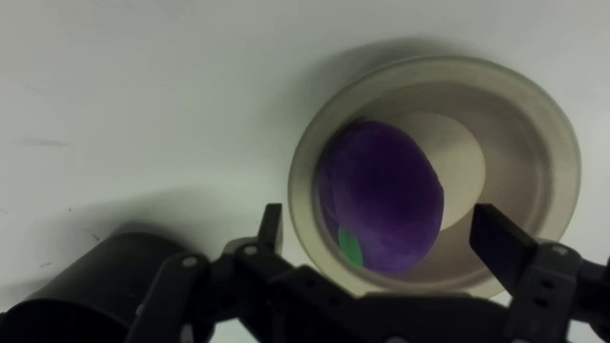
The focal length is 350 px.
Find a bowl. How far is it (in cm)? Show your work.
Position in the image: (460, 92)
Edges: (290, 174), (579, 178)
Size in pixels = sqrt((579 - 290)^2 + (178 - 174)^2) = 289 px
Actual size: about 15.0 cm
Depth = focal length * actual size / size in pixels = 350 * 15.0 / 289 = 18.2 cm
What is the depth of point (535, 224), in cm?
19.5
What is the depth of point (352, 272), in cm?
22.2
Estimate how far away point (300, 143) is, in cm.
19.1
